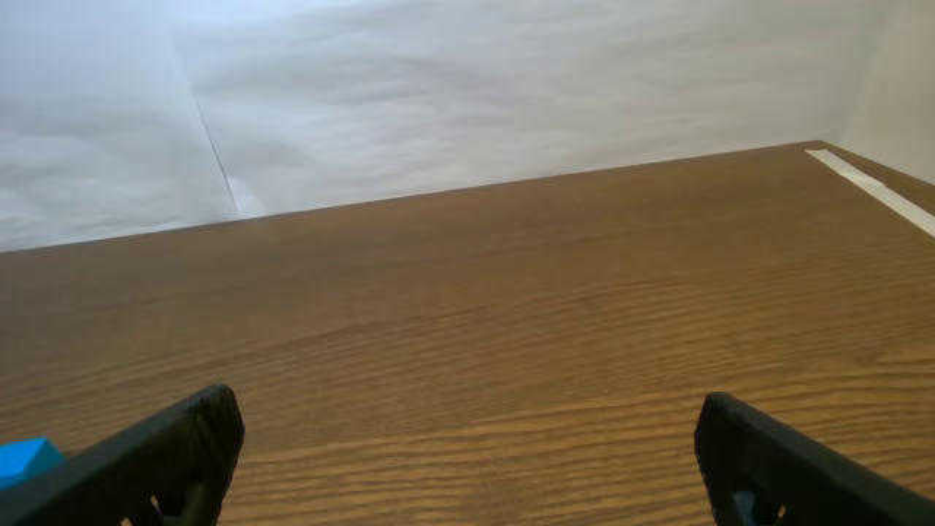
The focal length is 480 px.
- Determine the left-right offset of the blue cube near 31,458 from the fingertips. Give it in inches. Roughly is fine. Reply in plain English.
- For the fingers to line up with the blue cube near 31,458, the hand should shift 11 inches left.
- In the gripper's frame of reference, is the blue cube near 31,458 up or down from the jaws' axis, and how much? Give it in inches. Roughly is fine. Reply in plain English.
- In gripper coordinates, the vertical correction needed to align with the blue cube near 31,458 is 7 inches down.
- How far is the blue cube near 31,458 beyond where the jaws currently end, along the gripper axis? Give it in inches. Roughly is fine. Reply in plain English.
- Only counting the approach direction, the blue cube near 31,458 is forward of the fingertip plane by 5 inches.
